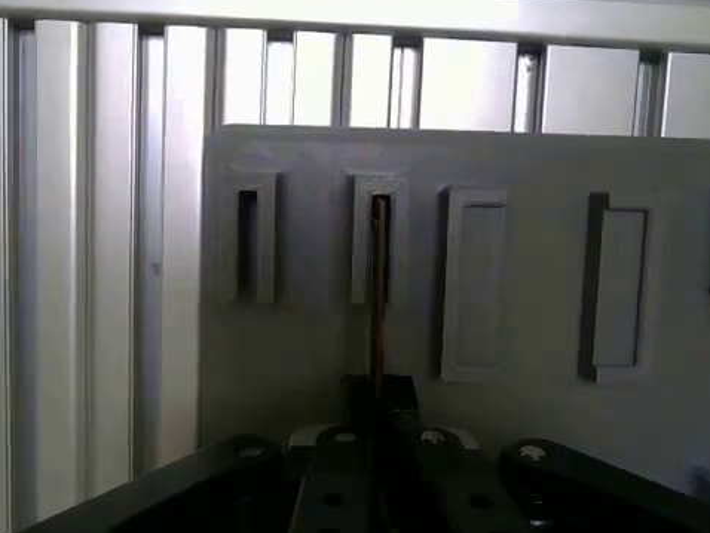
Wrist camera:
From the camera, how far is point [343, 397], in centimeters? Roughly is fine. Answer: 16 centimeters
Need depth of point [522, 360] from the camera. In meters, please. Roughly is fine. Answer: 0.19 meters
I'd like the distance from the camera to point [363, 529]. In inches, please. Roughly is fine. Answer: 3 inches
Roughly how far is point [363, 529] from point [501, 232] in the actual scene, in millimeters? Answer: 110 millimeters
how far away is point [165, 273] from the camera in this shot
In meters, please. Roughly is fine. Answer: 0.18 meters
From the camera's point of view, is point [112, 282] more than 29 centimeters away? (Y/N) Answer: N
